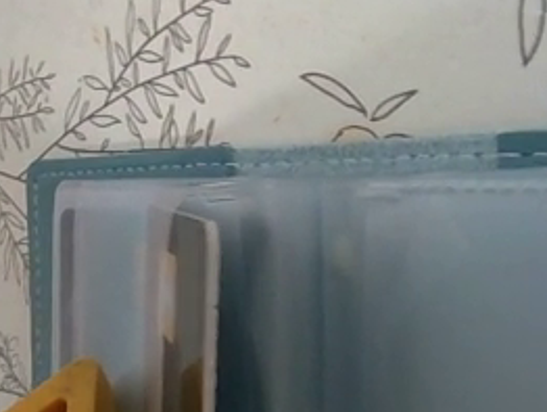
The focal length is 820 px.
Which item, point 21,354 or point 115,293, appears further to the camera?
point 21,354

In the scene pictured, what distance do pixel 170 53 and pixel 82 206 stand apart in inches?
1.37

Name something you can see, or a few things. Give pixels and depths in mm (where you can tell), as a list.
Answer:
- card holder (537,373): 93 mm
- credit card (191,354)

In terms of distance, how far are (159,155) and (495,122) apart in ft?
0.19

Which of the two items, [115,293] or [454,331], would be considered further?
[115,293]

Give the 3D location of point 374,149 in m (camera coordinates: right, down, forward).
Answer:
(0.013, -0.007, 0.109)

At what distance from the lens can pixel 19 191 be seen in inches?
6.67

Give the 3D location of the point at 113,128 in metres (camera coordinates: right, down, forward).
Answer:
(-0.029, -0.014, 0.146)

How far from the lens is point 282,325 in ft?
0.38

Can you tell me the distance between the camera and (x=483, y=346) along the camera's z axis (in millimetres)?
98

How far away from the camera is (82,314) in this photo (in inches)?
6.01

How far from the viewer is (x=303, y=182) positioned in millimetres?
116

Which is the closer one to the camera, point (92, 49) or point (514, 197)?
point (514, 197)

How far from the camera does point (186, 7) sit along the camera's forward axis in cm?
13.2

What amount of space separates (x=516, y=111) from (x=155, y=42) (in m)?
0.06

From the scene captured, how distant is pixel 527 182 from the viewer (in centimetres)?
9.6

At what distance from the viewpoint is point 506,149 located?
97mm
